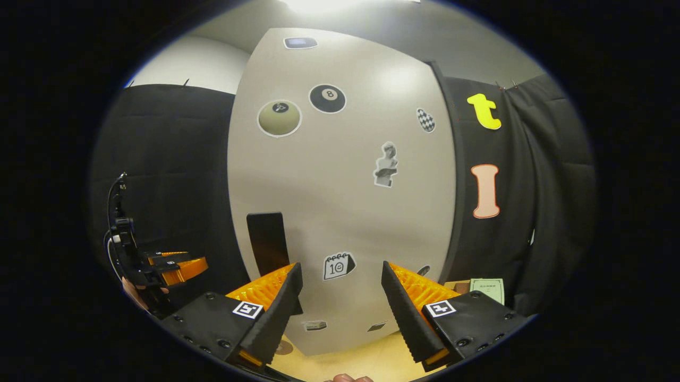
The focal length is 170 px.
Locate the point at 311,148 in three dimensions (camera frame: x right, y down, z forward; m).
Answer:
(-0.031, -0.054, 0.168)

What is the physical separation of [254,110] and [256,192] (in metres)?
0.10

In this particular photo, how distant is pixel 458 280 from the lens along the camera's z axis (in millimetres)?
672

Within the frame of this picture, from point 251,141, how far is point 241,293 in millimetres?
146

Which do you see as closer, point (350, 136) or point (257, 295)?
point (257, 295)

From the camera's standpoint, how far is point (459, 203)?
0.891 feet

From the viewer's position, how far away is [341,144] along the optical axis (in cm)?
18.3

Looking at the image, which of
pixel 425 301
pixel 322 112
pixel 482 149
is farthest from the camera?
pixel 482 149

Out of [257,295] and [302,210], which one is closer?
[257,295]

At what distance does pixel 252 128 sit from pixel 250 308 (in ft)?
0.54

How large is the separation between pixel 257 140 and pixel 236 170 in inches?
1.49

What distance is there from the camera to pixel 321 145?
0.565ft

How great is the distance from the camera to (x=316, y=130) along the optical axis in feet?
0.55

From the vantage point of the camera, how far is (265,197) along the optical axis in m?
0.15

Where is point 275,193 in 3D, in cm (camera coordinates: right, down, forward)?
(-6.3, -0.1, 15.5)

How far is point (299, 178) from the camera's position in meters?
0.17

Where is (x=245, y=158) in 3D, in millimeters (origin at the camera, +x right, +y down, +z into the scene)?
(-90, -39, 139)

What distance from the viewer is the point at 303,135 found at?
0.16 meters

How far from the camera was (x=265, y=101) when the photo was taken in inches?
5.39

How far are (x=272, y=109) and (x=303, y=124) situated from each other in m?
0.04

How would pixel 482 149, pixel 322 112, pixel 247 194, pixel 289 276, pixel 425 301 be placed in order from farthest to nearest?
pixel 482 149 > pixel 322 112 > pixel 247 194 > pixel 289 276 > pixel 425 301

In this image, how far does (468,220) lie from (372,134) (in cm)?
78.8

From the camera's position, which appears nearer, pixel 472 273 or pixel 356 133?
pixel 356 133
